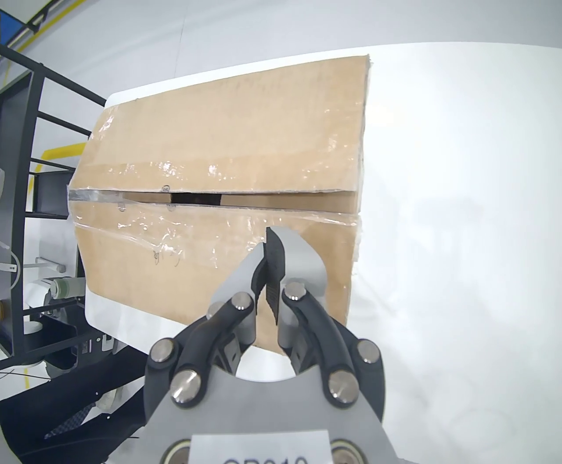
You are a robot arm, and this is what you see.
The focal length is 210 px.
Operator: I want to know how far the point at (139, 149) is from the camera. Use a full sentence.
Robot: Relative to the camera, the point at (139, 149) sits at a depth of 206mm.
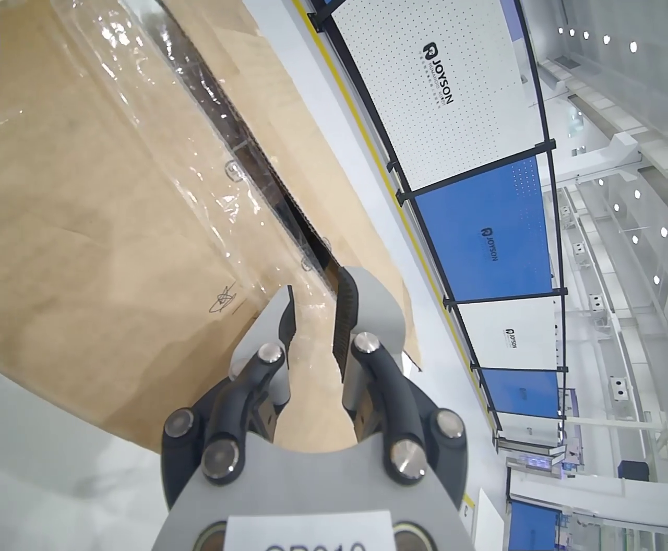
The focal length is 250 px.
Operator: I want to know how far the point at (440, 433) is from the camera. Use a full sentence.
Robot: Relative to the camera, the point at (440, 433) sits at a depth of 64mm.
